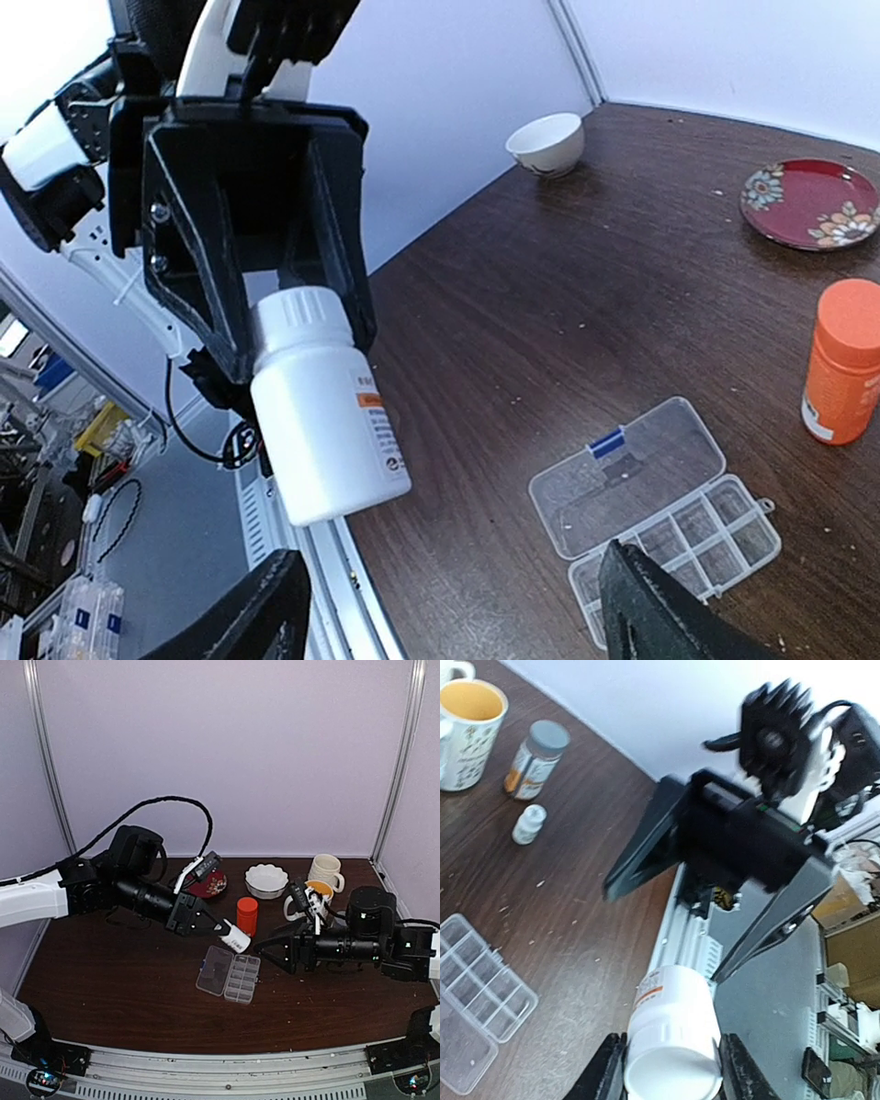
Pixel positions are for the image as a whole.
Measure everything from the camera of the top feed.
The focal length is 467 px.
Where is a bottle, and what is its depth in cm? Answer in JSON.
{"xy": [323, 412], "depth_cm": 10.1}
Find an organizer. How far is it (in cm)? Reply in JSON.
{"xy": [661, 516], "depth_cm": 26.7}
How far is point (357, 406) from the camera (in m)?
0.10
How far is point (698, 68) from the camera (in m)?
0.56
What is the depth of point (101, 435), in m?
0.76
